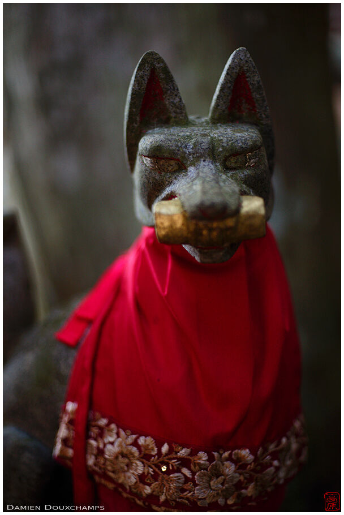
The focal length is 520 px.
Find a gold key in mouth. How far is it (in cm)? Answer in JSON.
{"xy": [209, 230], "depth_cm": 53.3}
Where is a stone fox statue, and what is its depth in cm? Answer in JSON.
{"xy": [189, 320], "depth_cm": 62.6}
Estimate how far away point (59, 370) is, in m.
0.759
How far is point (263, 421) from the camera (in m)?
0.639
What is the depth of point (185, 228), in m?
0.537
